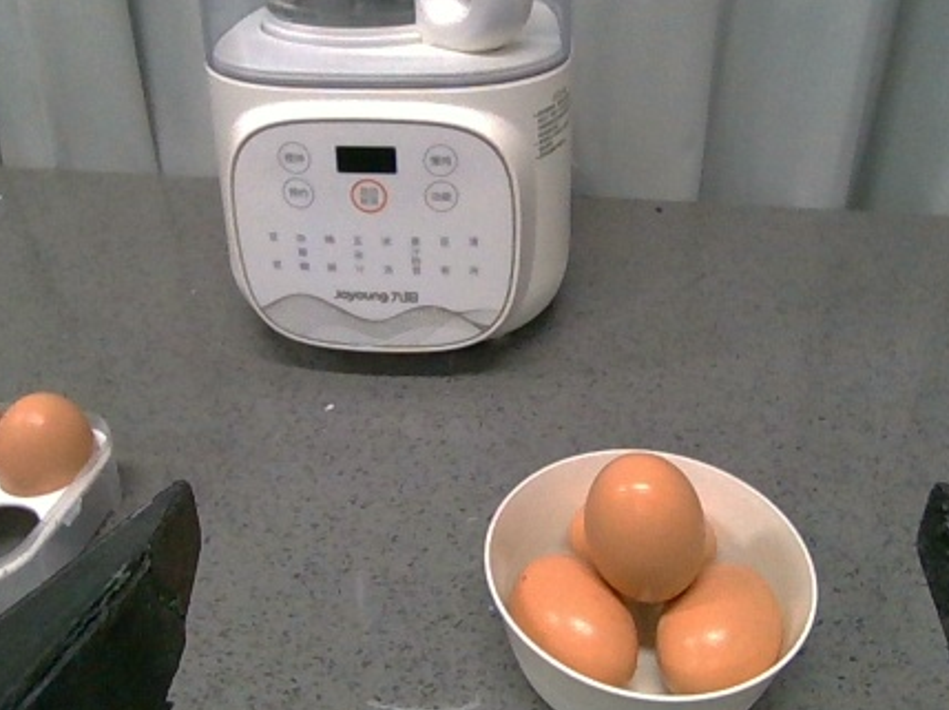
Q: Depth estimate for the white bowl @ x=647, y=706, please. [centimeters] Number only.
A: 27.9
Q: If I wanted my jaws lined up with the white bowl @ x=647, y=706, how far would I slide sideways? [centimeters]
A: 4.8 to the right
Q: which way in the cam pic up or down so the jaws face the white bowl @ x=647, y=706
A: down
